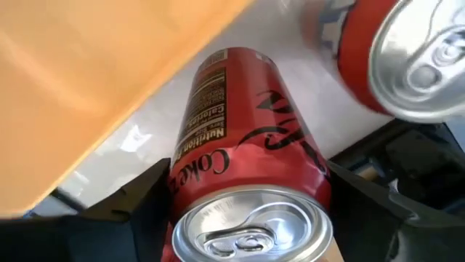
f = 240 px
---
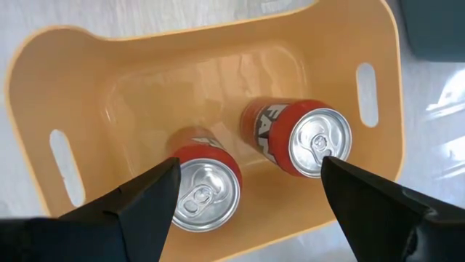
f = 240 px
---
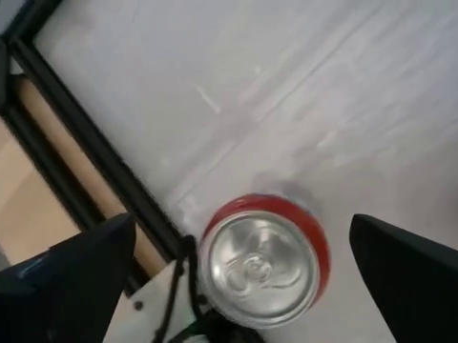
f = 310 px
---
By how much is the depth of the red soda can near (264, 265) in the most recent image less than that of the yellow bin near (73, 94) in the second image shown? 4.7 cm
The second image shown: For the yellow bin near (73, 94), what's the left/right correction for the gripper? 14.1 cm to the left
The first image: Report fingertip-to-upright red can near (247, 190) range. about 4.1 cm
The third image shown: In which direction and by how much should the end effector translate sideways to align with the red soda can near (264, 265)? 1.8 cm to the right
